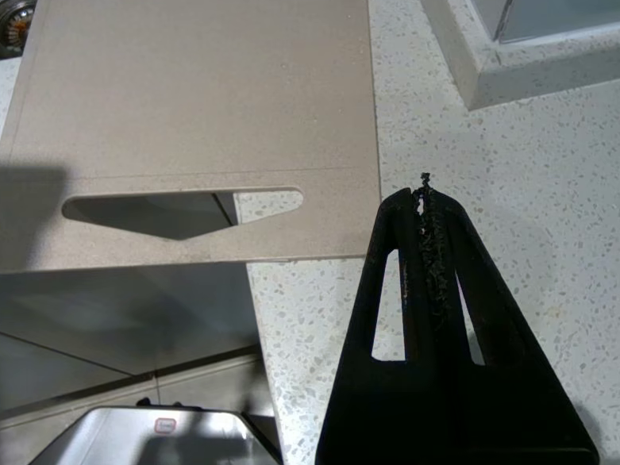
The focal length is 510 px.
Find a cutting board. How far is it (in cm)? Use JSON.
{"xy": [194, 90], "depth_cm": 35.2}
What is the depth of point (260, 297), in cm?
29.0
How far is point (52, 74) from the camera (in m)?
0.36
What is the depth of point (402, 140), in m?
0.34
